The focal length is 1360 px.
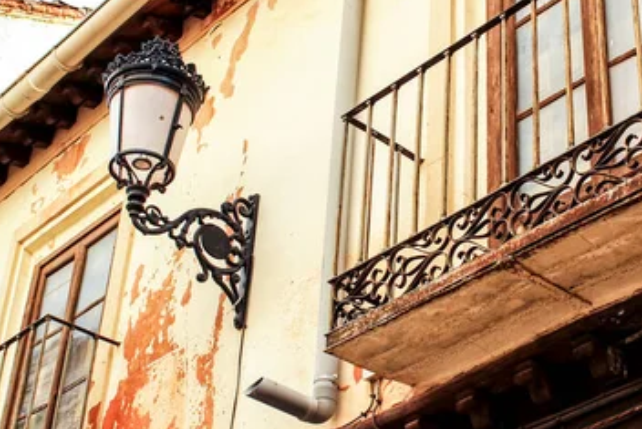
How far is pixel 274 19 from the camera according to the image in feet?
25.6

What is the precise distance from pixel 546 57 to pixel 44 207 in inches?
180

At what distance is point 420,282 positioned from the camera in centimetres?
491

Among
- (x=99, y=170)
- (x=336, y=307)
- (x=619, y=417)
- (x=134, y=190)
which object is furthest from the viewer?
(x=99, y=170)

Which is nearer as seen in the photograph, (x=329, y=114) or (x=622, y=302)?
(x=622, y=302)

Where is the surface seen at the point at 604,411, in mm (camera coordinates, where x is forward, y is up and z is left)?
(4427, -648, -931)

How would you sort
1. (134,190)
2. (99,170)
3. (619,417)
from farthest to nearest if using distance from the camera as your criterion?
(99,170) → (134,190) → (619,417)

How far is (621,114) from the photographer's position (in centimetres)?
522

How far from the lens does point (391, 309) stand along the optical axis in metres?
4.87

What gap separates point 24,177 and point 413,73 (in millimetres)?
4957

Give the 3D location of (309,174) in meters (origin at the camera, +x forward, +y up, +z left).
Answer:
(6.70, 0.20, 0.06)

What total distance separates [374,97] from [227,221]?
4.68 feet

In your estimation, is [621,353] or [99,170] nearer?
[621,353]

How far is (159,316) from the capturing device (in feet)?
24.0

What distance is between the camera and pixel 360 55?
685 centimetres

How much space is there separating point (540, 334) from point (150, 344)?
120 inches

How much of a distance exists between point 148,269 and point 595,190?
3772mm

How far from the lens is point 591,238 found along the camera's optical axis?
14.3 feet

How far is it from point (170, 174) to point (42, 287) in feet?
9.44

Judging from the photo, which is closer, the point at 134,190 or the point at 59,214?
the point at 134,190

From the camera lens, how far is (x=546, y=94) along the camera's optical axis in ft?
18.6

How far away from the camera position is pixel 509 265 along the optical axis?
4509 millimetres

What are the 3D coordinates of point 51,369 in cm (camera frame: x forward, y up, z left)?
(818, -92, 159)
